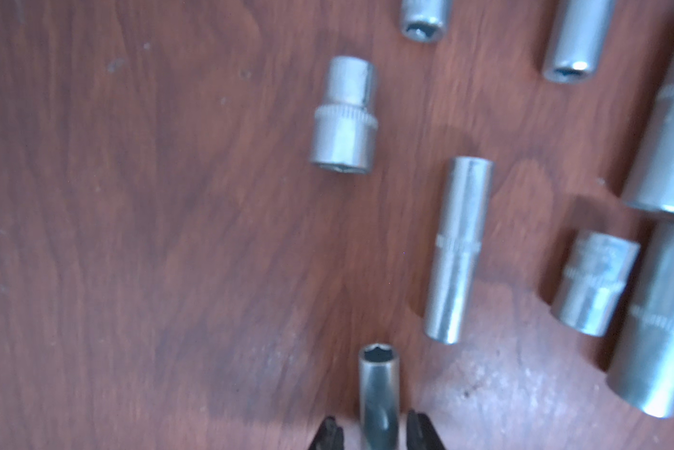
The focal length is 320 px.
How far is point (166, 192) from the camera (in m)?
0.091
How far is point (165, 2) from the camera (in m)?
0.082
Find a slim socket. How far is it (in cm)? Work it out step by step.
Pixel: (375, 379)
Edges: (360, 427), (398, 426)
Apparent size = sqrt((398 - 360)^2 + (427 - 426)^2) = 38 px
Physical size ≈ 1.1 cm
Depth = focal length * physical size / apparent size = 320 * 1.1 / 38 = 9.3 cm
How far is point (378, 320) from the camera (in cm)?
9.7
